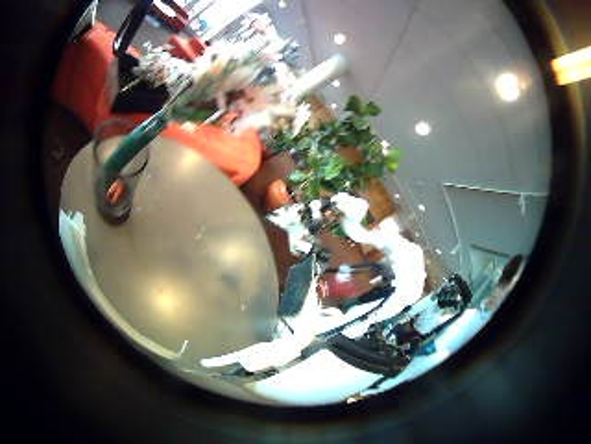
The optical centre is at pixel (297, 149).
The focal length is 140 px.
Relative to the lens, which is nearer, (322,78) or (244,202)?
(244,202)

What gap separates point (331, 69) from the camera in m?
3.301

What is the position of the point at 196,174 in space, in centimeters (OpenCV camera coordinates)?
(-46.0, 11.1, 54.4)

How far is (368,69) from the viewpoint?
252.2cm

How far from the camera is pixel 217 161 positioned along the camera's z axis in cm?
91.8

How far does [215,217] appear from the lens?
0.496 meters

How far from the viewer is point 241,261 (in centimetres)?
44.4

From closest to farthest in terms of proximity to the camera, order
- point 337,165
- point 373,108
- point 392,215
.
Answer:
point 337,165
point 373,108
point 392,215

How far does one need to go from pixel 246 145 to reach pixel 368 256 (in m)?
7.306

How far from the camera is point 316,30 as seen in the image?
10.800ft

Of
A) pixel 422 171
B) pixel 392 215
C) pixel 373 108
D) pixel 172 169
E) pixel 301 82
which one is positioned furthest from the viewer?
pixel 392 215

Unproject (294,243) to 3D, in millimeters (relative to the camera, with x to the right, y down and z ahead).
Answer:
(-9, 237, 317)

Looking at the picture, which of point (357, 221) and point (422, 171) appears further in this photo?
point (422, 171)

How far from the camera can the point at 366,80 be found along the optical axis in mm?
2848

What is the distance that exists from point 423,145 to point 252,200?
3251mm

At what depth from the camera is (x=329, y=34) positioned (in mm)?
2896

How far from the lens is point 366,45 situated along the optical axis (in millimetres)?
2079

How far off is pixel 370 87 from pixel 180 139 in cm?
356.3

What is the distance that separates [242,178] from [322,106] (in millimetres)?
6172

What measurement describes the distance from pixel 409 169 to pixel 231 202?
3.997 metres

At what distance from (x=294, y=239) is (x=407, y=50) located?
246.5 cm

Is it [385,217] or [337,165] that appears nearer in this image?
[337,165]

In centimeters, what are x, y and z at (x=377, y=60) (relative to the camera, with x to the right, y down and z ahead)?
(148.5, -168.1, 208.4)
